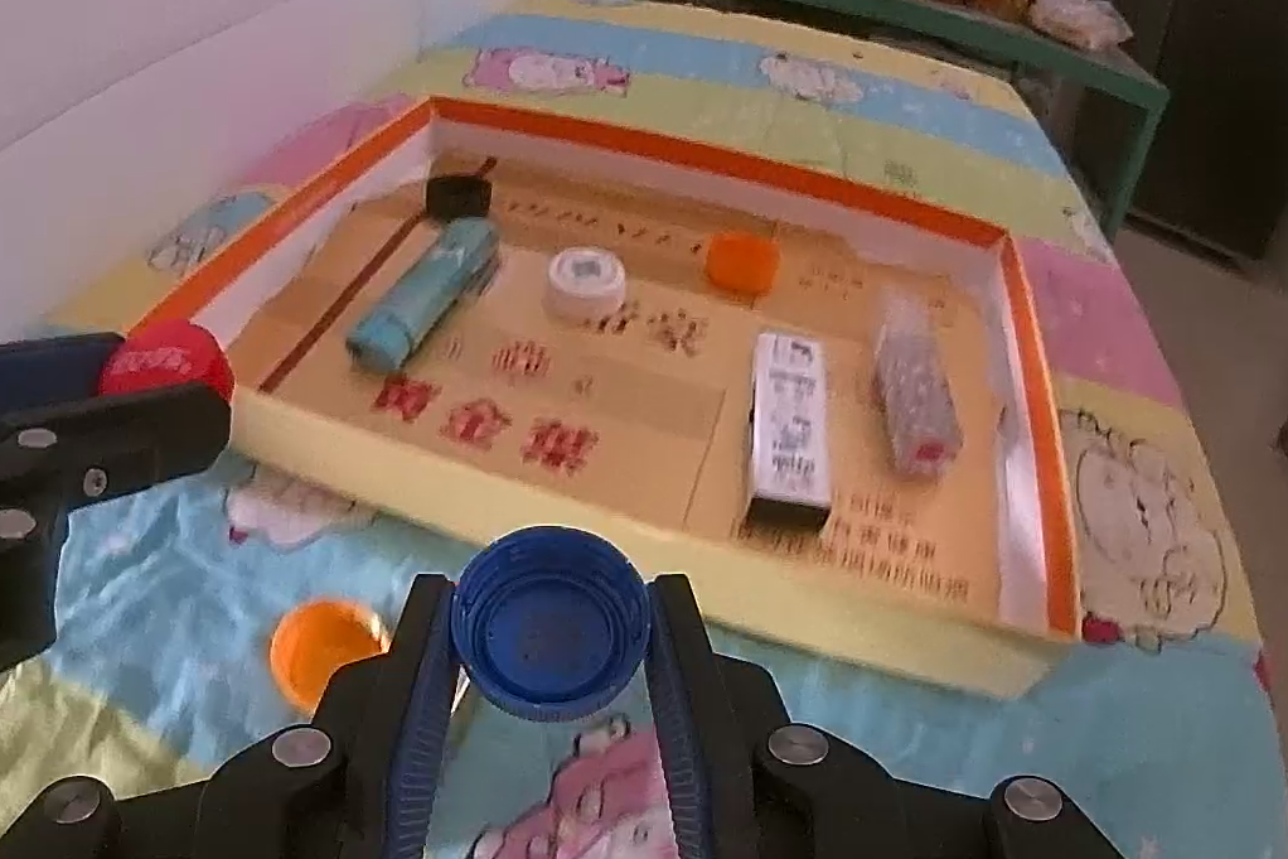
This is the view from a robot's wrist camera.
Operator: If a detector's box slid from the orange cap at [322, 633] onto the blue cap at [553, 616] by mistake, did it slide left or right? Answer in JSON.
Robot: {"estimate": "right"}
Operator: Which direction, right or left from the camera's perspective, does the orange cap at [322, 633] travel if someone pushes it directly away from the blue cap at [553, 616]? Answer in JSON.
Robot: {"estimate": "left"}
